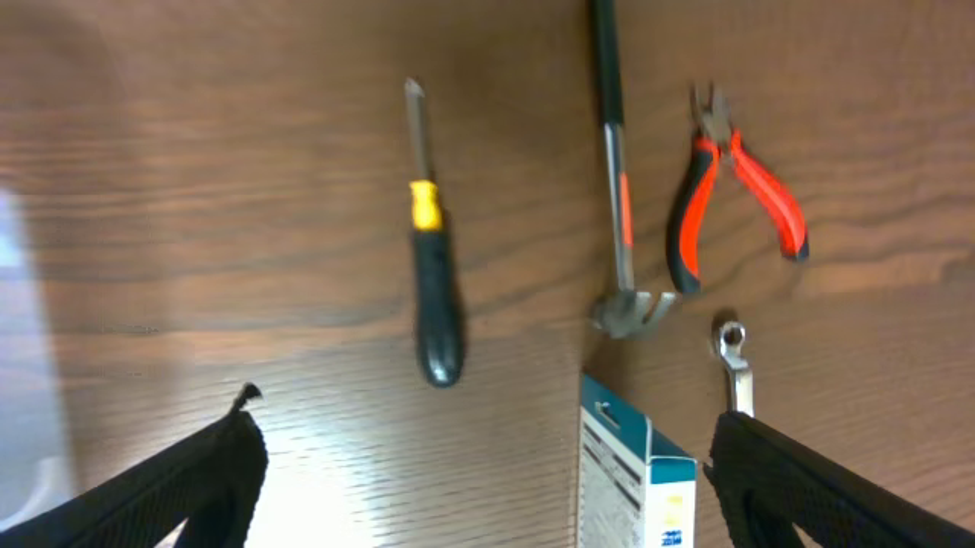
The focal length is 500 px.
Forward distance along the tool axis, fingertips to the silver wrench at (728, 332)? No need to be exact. 16 centimeters
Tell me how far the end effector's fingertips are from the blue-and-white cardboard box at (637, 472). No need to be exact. 13 centimeters
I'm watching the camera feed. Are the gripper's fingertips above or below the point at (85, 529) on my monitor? Above
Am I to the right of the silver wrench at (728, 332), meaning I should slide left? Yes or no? No
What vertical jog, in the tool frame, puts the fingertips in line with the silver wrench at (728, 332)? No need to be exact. 7 centimeters down
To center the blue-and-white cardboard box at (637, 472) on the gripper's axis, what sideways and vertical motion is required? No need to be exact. 6 centimeters right, then 8 centimeters down
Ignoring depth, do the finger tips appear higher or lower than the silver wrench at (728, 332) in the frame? Lower
